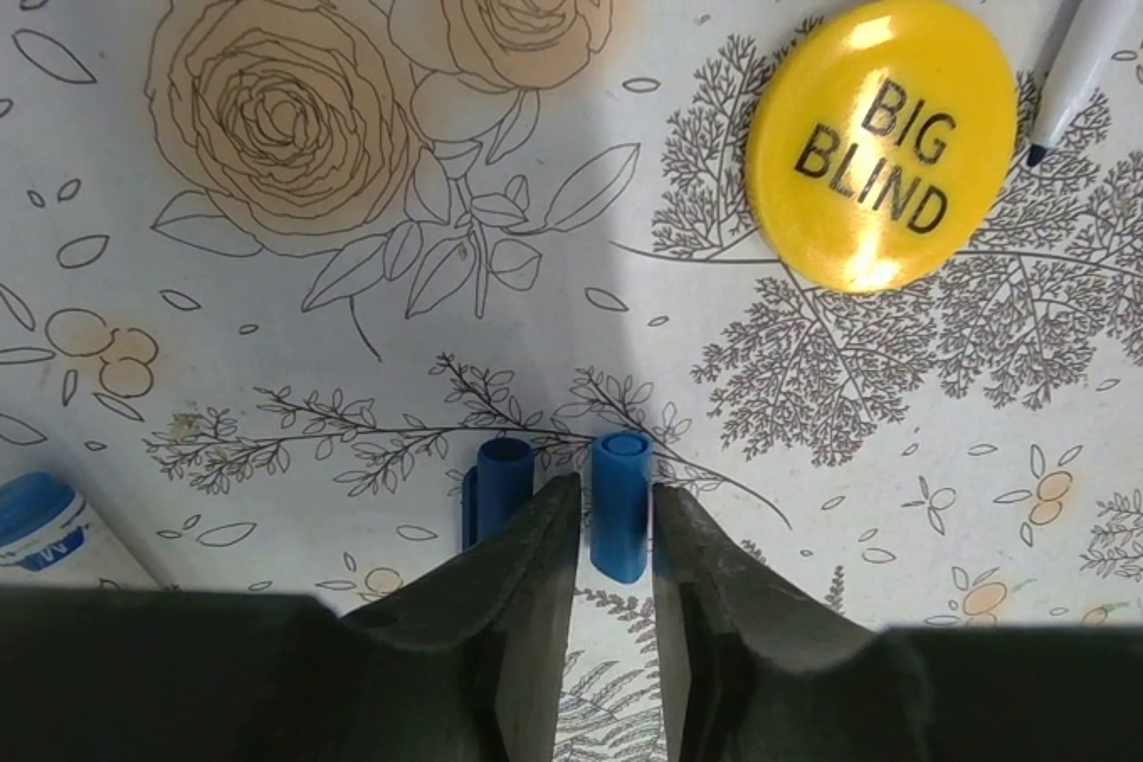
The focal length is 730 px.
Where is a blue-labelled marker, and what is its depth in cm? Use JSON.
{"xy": [619, 449], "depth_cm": 14.3}
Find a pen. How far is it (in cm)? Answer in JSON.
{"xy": [1100, 32], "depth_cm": 12.5}
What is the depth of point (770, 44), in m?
0.119
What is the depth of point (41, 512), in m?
0.120
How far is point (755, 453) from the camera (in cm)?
15.8
